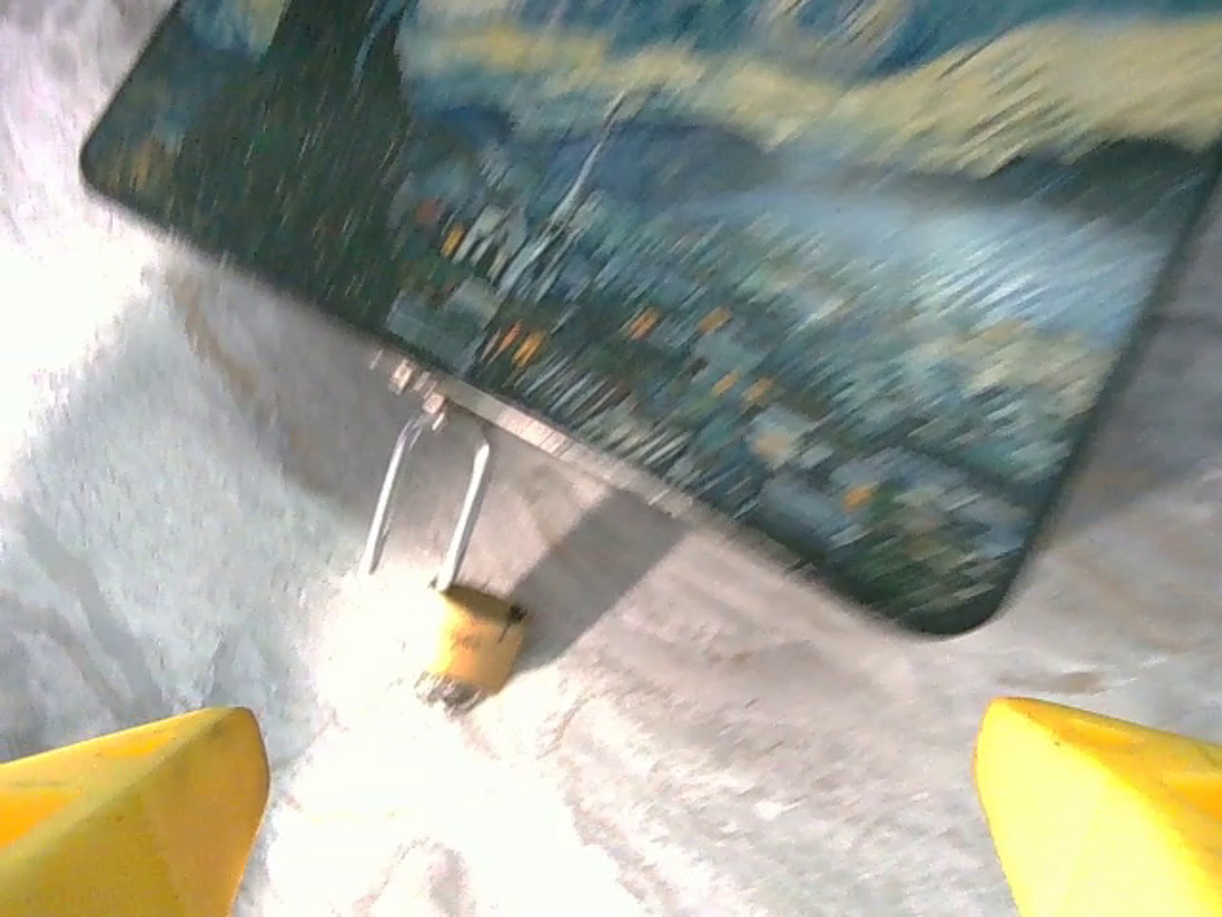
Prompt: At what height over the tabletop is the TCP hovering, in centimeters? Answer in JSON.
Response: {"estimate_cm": 11.9}

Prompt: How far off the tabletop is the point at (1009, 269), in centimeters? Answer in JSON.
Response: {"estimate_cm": 8.8}

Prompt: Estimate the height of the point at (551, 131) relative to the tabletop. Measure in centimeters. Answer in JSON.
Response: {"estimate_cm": 8.6}

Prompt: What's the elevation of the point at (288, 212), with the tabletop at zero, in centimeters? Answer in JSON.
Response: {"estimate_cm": 8.6}

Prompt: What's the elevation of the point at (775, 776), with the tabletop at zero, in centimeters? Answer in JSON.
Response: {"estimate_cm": 0.0}

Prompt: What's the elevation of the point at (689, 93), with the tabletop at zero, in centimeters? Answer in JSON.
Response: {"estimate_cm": 8.6}

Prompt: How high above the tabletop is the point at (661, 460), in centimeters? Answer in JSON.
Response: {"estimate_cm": 8.5}

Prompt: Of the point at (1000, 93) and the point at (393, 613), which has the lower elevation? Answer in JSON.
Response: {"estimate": "point at (393, 613)"}

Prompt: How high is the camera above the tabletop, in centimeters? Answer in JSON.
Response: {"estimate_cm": 21.5}

